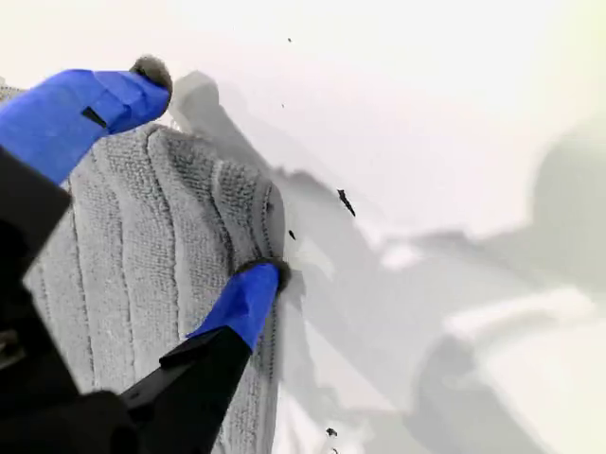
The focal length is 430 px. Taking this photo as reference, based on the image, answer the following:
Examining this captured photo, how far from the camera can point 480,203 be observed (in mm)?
101

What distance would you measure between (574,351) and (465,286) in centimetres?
2.9

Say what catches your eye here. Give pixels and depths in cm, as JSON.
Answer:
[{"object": "towel", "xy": [124, 246], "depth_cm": 17.9}]

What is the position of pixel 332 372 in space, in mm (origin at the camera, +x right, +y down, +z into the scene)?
(9, 50, 148)

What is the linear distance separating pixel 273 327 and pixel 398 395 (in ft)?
0.155

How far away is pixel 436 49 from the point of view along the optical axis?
9.3cm

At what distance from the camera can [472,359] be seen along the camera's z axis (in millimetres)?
120

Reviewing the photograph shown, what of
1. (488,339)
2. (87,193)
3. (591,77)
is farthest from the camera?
(87,193)

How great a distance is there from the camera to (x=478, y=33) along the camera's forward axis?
88 mm

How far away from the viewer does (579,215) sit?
0.303 ft

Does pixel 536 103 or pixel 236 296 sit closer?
pixel 536 103

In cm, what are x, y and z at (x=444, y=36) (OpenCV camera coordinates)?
(2.9, -4.0, 9.1)

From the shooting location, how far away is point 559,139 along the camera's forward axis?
0.291ft

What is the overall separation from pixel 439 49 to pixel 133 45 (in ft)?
0.300

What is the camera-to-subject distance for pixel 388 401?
0.141 metres

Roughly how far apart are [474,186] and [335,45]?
0.154 feet

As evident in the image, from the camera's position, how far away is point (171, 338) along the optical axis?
0.186 m

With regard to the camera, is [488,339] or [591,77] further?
[488,339]
